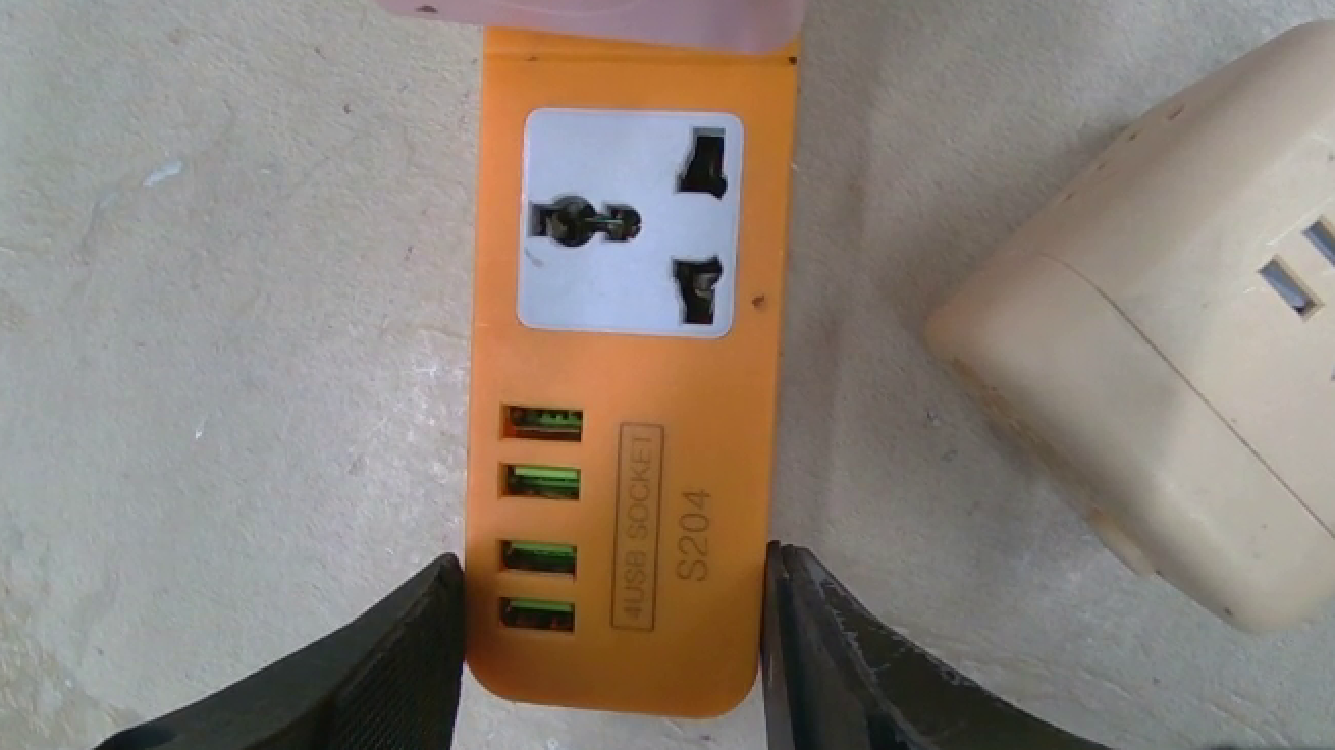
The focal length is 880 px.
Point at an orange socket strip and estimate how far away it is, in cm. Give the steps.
Location: (634, 131)
Edge pixels: (471, 365), (777, 384)
Size in pixels = sqrt((777 - 471)^2 + (384 - 365)^2) = 307 px
Physical size: about 4.8 cm
Depth = focal length * physical size / size in pixels = 880 * 4.8 / 307 = 13.8 cm
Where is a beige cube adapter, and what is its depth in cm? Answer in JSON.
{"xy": [1236, 335], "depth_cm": 10.2}
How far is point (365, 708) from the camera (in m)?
0.092
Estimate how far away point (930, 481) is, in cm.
16.6
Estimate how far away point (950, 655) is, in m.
0.170
